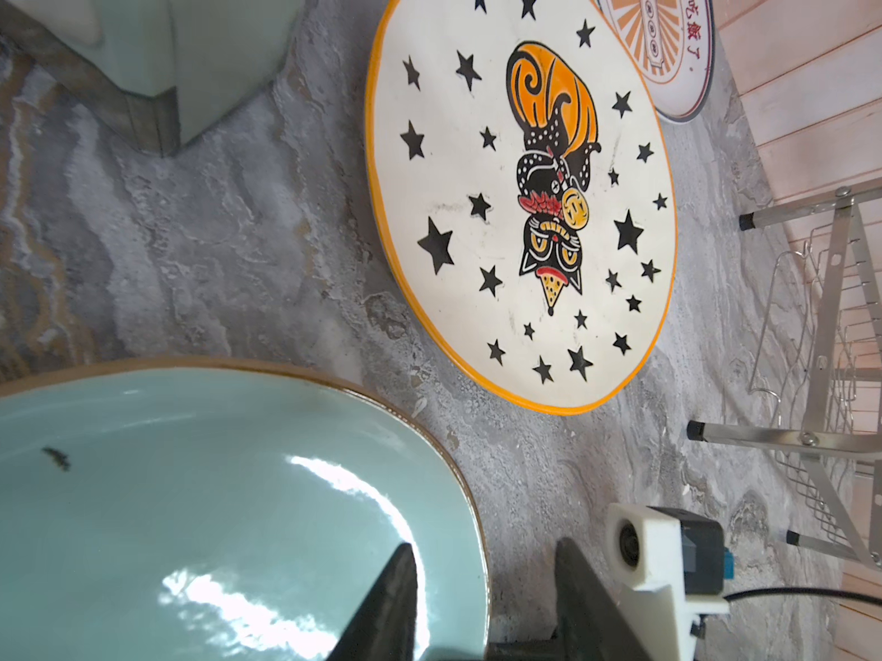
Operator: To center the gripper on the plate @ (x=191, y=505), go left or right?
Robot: left
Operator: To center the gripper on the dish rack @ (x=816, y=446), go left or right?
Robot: right
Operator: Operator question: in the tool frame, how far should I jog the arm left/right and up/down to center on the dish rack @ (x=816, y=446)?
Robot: right: 9.0 in and down: 3.3 in
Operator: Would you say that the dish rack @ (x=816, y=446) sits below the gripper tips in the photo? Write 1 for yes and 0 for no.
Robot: 0
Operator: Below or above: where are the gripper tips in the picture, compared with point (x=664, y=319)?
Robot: below
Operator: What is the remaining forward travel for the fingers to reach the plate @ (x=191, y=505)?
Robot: around 0.7 in
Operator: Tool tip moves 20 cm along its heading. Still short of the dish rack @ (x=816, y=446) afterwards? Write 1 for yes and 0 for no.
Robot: 0
